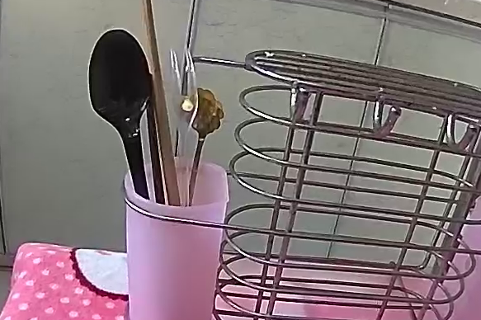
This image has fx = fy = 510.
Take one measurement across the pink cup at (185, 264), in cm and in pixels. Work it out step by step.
True size ~ 5.3 cm
Edge pixels: (127, 264), (218, 264)
Apparent size = 218 - 127 = 91 px
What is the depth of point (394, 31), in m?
1.017
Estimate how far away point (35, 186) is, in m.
1.015
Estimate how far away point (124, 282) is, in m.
0.435
